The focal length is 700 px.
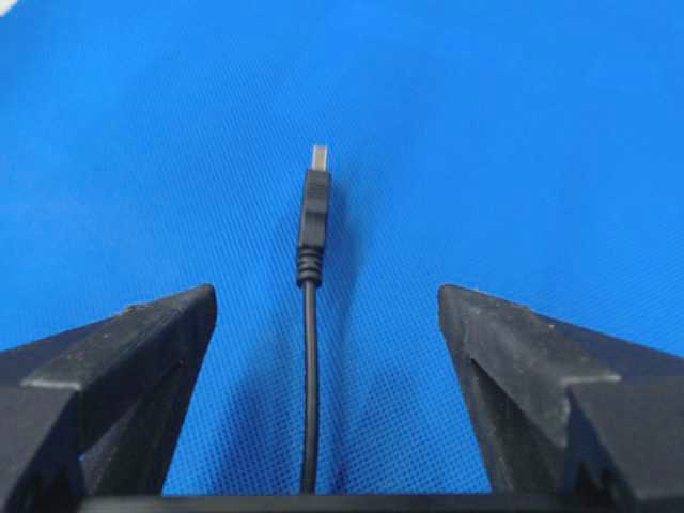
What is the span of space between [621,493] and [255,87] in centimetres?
18.9

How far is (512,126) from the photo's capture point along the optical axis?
0.230 meters

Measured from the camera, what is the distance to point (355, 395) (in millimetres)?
176

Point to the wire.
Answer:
[311,322]

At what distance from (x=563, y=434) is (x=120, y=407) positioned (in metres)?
0.065

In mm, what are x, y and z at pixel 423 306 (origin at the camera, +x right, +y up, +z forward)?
(24, -11, 191)

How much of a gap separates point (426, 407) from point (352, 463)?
24 mm

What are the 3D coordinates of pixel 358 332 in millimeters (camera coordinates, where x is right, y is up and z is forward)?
(6, -18, 186)

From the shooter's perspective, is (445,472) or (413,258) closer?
(445,472)

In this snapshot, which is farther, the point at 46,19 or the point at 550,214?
the point at 46,19

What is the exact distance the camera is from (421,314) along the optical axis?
0.190m

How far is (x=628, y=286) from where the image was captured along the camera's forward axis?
0.645ft

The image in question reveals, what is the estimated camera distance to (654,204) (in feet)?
0.699

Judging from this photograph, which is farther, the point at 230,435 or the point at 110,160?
the point at 110,160

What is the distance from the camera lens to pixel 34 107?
22.9 centimetres

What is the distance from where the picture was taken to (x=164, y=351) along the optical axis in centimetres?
12.4

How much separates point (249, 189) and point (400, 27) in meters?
0.093

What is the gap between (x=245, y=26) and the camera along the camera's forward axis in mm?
255
